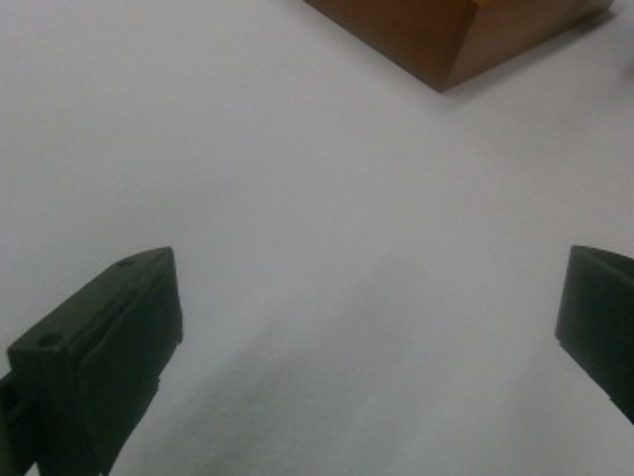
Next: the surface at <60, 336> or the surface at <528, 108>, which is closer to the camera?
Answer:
The surface at <60, 336>.
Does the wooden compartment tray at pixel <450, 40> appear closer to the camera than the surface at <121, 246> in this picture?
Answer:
No.
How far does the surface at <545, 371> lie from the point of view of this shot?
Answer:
5.7 in.
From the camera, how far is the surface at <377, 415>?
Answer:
5.0 in.
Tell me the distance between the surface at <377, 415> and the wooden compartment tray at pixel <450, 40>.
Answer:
7.5 in.
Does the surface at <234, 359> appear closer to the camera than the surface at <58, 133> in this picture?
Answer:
Yes.
